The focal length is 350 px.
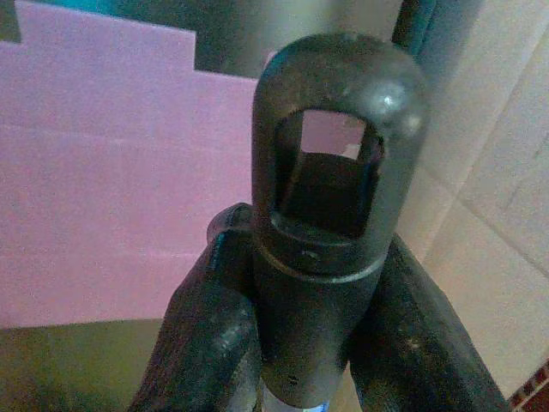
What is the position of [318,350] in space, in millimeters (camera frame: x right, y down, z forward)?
(8, 28, 67)

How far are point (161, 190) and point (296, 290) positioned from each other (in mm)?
354

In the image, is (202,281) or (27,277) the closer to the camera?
(202,281)

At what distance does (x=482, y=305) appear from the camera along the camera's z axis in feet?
1.16

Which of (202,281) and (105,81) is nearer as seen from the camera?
(202,281)

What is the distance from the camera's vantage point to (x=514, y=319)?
12.65 inches

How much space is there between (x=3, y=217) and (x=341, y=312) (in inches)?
16.94

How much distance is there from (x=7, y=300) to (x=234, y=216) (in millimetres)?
483

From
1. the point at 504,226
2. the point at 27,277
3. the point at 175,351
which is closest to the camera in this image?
the point at 175,351

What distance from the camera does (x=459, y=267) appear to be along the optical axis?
38.7 centimetres

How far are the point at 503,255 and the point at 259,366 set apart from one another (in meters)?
0.35

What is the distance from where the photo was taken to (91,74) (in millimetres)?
311

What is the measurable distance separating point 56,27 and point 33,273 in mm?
281

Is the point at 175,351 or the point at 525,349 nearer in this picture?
the point at 175,351

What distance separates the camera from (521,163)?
12.82 inches

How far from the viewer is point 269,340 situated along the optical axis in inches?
2.75

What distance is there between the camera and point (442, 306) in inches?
2.36

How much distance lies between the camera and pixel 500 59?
0.36 metres

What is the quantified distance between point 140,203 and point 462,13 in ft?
1.43

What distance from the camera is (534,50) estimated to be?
323 mm

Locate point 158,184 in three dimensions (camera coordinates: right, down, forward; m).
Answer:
(-0.129, -0.025, 0.381)

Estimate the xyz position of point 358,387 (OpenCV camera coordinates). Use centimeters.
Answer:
(1.7, 3.6, 7.0)

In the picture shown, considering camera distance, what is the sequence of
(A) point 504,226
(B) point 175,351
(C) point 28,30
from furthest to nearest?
(A) point 504,226 > (C) point 28,30 > (B) point 175,351
